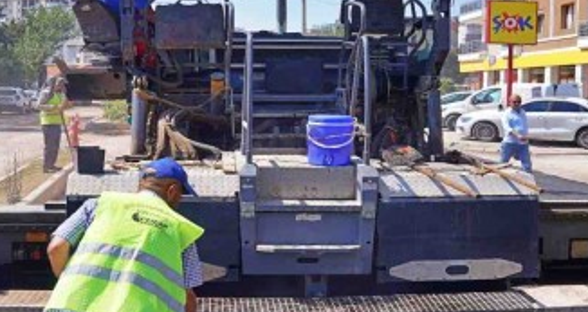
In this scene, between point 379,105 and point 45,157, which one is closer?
point 379,105

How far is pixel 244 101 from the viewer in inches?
223

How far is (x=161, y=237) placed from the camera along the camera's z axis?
3.32 m

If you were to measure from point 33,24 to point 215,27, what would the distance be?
5954 centimetres

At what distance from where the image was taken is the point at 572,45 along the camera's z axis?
139ft

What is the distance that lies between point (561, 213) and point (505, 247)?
547 millimetres

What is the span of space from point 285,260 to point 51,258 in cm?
167

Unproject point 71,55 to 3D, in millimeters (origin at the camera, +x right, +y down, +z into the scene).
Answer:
(-1701, -772, 7248)

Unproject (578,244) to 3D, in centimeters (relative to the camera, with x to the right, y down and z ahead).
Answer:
(167, 52, 559)

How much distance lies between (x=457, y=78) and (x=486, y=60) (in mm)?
24309

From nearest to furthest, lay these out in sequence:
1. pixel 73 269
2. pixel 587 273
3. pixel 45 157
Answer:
pixel 73 269 → pixel 587 273 → pixel 45 157

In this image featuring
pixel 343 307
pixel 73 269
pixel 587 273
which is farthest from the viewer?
pixel 587 273

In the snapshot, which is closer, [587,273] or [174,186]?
[174,186]

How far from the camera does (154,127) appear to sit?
6344 mm

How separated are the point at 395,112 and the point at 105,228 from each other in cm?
356

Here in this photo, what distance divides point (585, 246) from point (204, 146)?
235cm

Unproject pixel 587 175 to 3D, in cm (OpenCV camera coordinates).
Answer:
(481, 33, 1558)

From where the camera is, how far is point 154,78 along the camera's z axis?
20.5ft

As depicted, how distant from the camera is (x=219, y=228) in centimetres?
495

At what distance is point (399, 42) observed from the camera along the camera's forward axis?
6.43 meters

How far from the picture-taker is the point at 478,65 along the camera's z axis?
170ft

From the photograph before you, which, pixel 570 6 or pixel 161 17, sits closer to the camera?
pixel 161 17

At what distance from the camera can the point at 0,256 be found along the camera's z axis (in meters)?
5.38
